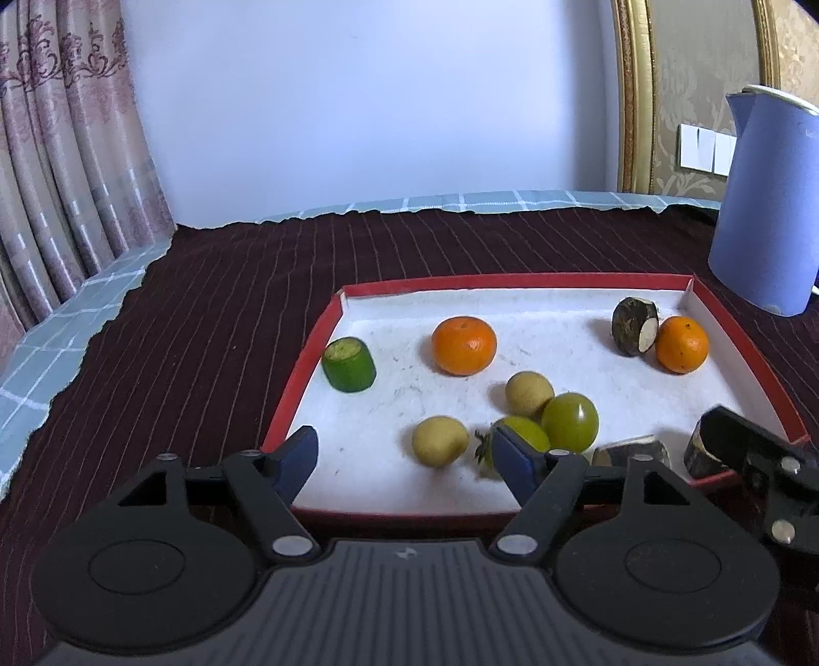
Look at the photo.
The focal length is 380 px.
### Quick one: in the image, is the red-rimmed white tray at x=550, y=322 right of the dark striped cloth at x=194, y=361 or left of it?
Right.

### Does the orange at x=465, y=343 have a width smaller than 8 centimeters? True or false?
True.

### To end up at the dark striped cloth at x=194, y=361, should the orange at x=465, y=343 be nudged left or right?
Left.

